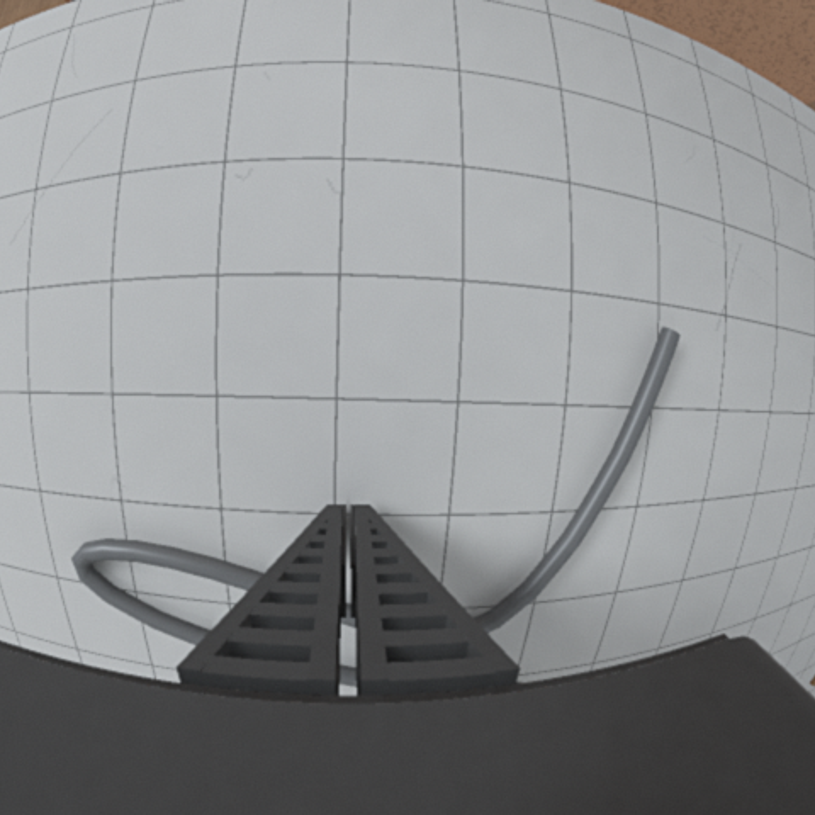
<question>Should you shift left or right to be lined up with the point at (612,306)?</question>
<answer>right</answer>
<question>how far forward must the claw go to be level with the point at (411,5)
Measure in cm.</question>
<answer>~1.0 centimetres</answer>
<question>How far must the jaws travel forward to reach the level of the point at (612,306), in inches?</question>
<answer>~0.2 inches</answer>
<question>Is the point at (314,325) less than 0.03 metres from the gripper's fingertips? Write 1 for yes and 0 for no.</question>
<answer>0</answer>
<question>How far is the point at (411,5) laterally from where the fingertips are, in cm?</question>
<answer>right 1.9 centimetres</answer>
